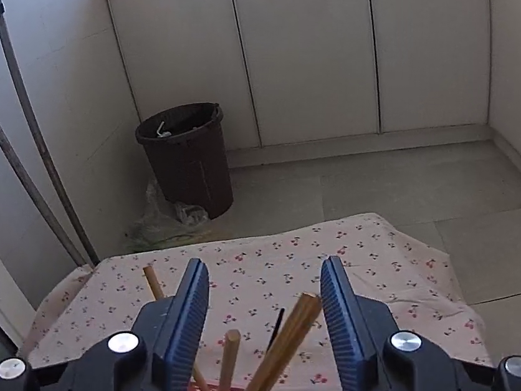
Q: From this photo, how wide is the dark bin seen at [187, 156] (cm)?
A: Approximately 21.2 centimeters.
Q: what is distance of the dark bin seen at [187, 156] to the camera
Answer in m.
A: 1.006 meters or so.
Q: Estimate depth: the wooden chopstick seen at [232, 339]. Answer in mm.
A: The depth is 190 millimeters.
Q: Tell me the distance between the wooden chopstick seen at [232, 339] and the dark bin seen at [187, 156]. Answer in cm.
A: Around 84.9 centimeters, point to point.
